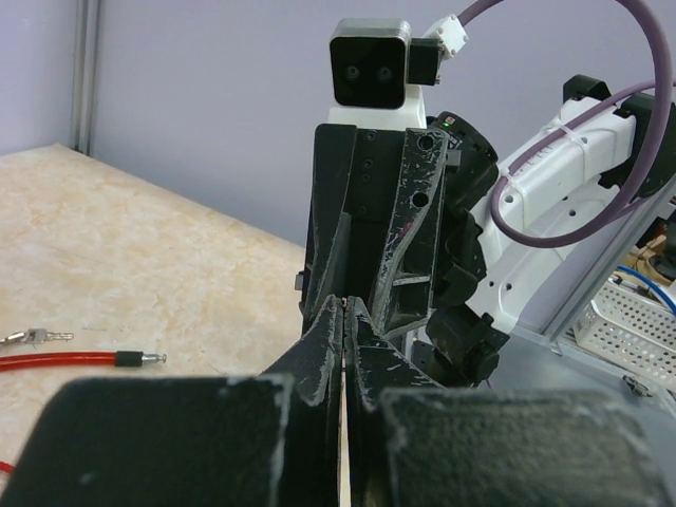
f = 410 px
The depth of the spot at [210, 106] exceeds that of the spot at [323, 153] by 54.5 centimetres.
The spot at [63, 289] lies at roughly 48.6 centimetres from the camera.
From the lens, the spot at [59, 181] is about 68.2 centimetres away.
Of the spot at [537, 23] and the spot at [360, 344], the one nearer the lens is the spot at [360, 344].
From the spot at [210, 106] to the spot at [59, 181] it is 28.5 centimetres.
